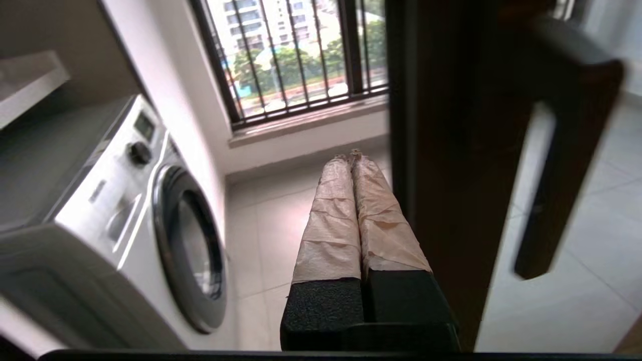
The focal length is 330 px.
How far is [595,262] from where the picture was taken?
1.251 m

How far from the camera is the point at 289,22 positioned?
5.773 feet

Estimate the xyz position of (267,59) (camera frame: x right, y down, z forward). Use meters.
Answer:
(-0.304, -0.703, 1.845)

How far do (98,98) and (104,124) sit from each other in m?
0.284

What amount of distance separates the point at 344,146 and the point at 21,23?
1.558 metres

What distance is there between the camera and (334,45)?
188.0 cm

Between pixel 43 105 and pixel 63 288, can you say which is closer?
pixel 63 288

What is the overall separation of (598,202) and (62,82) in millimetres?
2166

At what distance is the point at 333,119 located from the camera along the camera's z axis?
197.2 centimetres

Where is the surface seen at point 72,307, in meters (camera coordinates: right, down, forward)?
(-0.484, 0.242, 0.629)

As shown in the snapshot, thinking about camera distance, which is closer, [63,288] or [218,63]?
[63,288]

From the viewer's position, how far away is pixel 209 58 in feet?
5.734

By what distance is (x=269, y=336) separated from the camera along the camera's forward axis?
1222mm

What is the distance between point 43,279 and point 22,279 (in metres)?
0.030

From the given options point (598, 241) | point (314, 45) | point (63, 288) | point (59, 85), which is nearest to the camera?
point (63, 288)

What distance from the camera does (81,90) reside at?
0.997 meters

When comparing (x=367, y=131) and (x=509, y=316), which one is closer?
(x=509, y=316)

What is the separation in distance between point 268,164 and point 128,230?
141.7 centimetres

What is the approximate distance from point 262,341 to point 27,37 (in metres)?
1.200

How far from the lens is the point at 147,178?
0.806 m

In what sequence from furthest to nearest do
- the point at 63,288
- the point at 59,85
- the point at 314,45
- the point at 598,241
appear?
the point at 314,45
the point at 598,241
the point at 59,85
the point at 63,288

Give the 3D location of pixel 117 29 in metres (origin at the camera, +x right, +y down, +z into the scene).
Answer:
(-0.602, -0.459, 0.957)

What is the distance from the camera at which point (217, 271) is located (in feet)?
3.621
